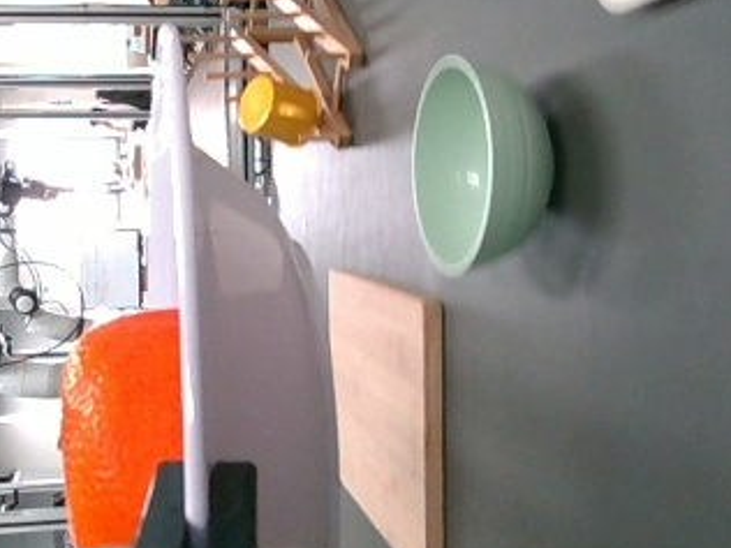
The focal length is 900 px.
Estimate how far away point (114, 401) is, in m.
0.202
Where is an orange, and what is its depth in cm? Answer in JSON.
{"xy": [119, 380], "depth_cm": 20.4}
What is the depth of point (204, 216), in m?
0.184
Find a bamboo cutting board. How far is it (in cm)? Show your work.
Pixel: (382, 324)
Edge pixels: (386, 285), (386, 537)
Size in pixels = 537 - 285 = 252 px
Real size ≈ 23.7 cm
Distance from the camera = focal length · real size / size in pixels = 900 · 23.7 / 252 = 84.6 cm
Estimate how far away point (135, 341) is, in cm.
21.1
